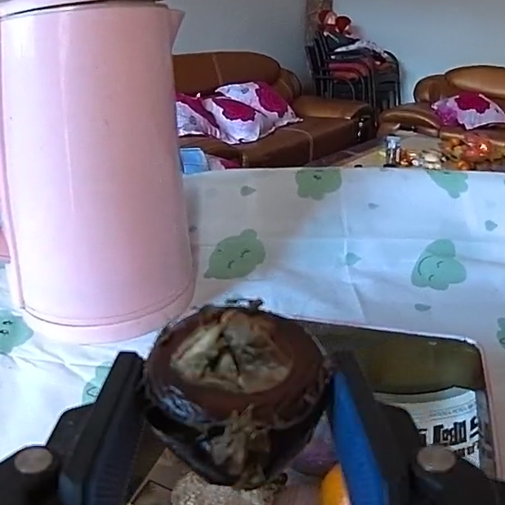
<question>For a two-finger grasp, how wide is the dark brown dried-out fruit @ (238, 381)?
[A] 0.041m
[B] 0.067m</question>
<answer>[A]</answer>
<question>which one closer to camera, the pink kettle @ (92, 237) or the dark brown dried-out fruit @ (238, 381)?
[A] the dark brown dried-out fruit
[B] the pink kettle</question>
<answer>[A]</answer>
